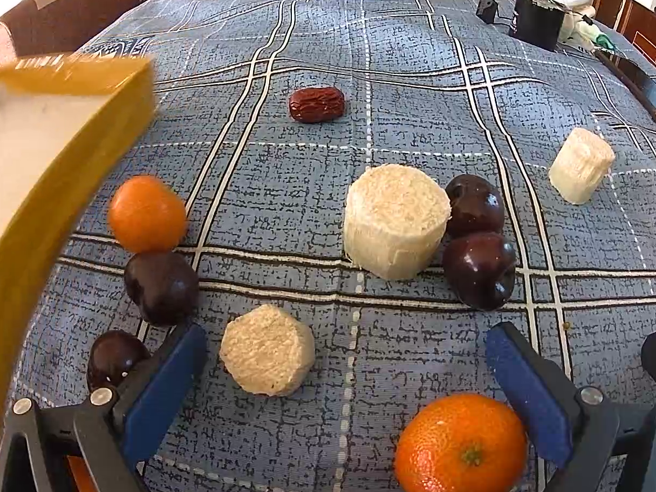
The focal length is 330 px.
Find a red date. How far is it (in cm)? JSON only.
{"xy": [318, 104], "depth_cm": 17.2}
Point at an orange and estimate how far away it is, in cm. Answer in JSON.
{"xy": [460, 452], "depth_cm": 6.6}
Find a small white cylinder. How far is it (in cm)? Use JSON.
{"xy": [268, 356], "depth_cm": 9.4}
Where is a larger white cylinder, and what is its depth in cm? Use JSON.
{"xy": [395, 220], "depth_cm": 10.7}
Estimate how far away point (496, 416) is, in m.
0.07
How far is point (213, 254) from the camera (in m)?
0.13
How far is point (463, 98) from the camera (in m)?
0.20
